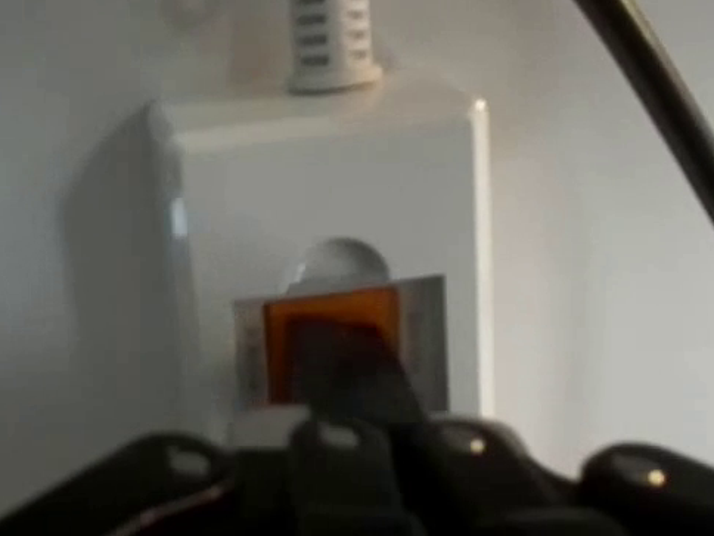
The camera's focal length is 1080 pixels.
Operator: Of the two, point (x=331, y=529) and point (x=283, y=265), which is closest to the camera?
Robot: The nearer one is point (x=331, y=529).
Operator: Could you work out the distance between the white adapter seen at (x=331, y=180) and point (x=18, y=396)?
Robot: They're about 0.079 m apart.
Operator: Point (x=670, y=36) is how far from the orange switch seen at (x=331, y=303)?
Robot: Close to 0.084 m.
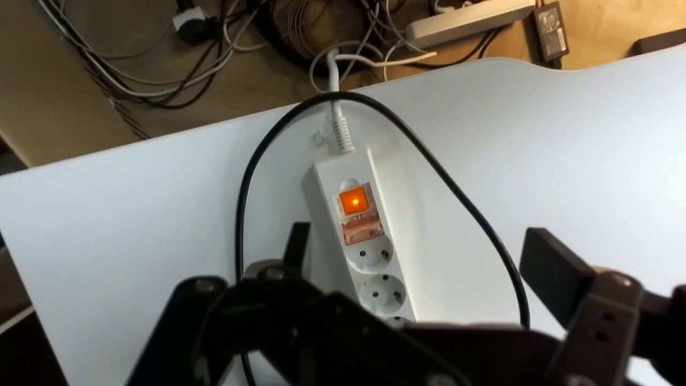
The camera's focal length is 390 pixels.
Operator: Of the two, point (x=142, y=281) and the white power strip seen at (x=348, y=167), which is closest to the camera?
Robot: The nearer one is the white power strip seen at (x=348, y=167).
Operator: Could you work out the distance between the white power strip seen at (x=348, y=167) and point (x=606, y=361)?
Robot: They're about 0.255 m apart.
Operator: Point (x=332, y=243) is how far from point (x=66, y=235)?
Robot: Close to 0.246 m.
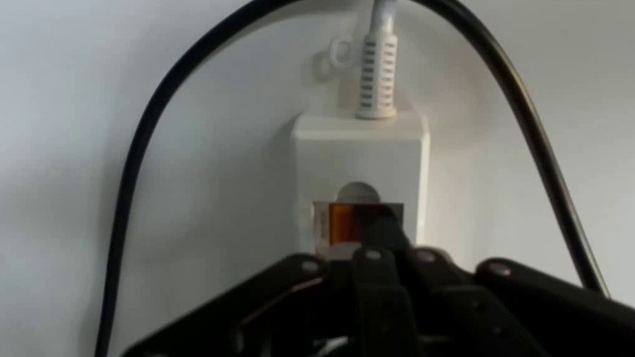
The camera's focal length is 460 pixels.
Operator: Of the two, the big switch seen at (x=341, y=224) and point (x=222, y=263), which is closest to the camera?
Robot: The nearer one is the big switch seen at (x=341, y=224).
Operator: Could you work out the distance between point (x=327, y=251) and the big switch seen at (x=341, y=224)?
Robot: They're about 0.014 m apart.
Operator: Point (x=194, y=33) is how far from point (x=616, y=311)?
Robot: Close to 0.171 m.
